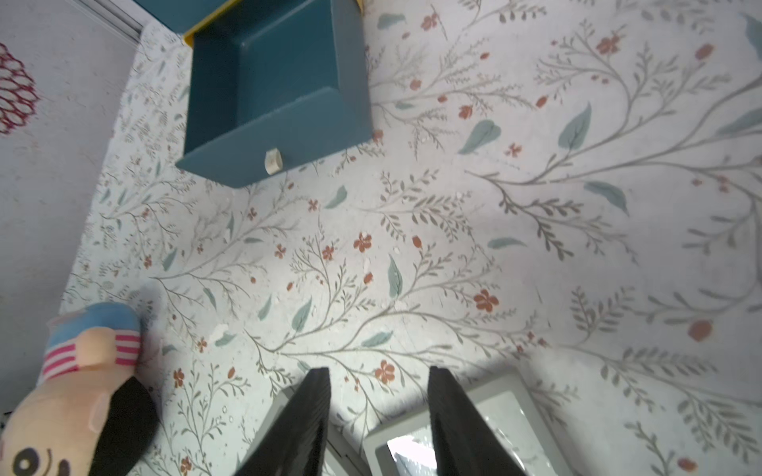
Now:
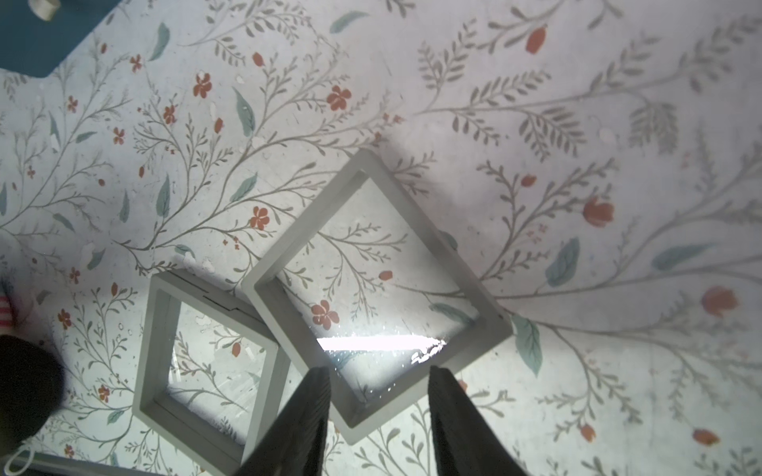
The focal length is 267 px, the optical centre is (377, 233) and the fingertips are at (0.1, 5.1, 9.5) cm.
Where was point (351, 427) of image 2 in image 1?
out of view
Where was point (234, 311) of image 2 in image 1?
[345, 459]
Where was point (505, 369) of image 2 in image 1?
out of view
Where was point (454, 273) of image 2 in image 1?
out of view
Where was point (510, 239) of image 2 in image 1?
out of view
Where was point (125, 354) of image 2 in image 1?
[218, 438]
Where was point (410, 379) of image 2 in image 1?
out of view
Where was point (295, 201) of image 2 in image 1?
[424, 372]
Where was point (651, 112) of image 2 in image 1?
out of view
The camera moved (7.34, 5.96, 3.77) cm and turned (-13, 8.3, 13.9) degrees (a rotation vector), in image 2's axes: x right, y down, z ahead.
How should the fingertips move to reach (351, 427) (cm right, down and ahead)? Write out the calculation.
Same point in image 1: out of view, so can't triangulate
Depth: about 14.9 cm
Right of the camera: about -1.5 cm
Down from the camera: about 10.2 cm
From the fingertips = (right, down, depth) - fingertips = (-1.5, 10.2, 14.9) - (0.1, 5.1, 9.5) = (-1.6, 5.1, 5.4) cm
Between the fingers? no
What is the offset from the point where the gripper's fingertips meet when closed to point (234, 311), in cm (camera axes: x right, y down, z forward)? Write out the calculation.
Same point in image 1: (345, 459)
Lens distortion: small
With the camera's turn undone = (345, 459) rotated by (13, -8.3, -13.9) degrees = (355, 378)
Parallax in x = 355 - 234 = 121 px
Pixels from centre = 355 - 377 = -22 px
Depth = (focal length * move right - pixels from centre * move ahead) / parallax = (267 * 7.34 - (-22) * 3.77) / 121 = (1959.78 - (-82.94)) / 121 = 2042.72 / 121 = 16.9 cm
Right of the camera: about -9.1 cm
Down from the camera: about 4.7 cm
From the fingertips = (right, down, depth) - fingertips = (-9.1, 4.7, 16.9) - (0.1, 5.1, 9.5) = (-9.2, -0.4, 7.4) cm
Between the fingers? no
